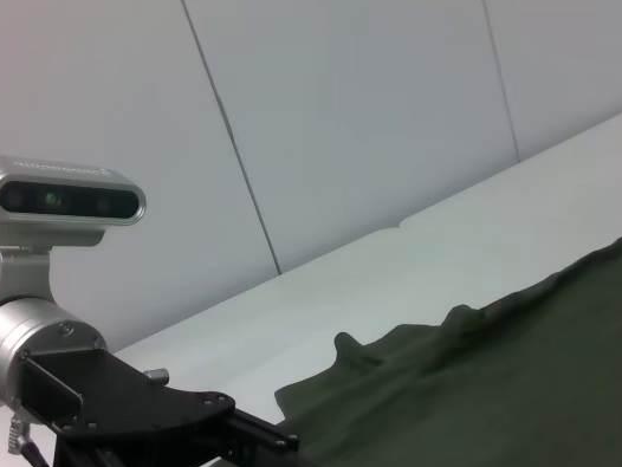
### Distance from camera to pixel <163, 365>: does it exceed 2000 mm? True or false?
False

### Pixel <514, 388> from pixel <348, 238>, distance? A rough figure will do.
The distance from pixel <514, 388> to pixel <348, 238> is 50 cm.

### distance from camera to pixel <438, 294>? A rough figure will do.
The distance between the lens and pixel <438, 294> is 68 cm.

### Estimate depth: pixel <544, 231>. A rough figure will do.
The camera is separated from pixel <544, 231> by 74 cm.

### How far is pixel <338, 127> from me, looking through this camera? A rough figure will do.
Measured from the camera, pixel <338, 127> is 92 cm away.

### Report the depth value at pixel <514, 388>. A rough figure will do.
From the viewpoint of this photo, pixel <514, 388> is 47 cm away.

